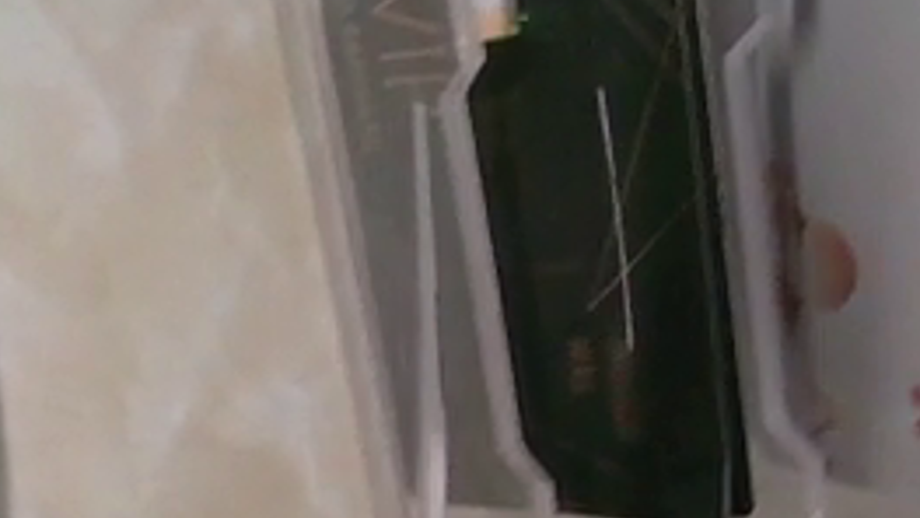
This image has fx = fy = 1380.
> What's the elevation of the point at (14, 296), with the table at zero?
Around 0.0 cm
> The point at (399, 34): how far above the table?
Around 1.8 cm
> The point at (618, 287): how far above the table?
Around 4.0 cm
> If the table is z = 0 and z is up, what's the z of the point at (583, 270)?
Around 3.6 cm
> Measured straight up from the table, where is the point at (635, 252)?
Around 4.2 cm
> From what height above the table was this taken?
Around 21.2 cm
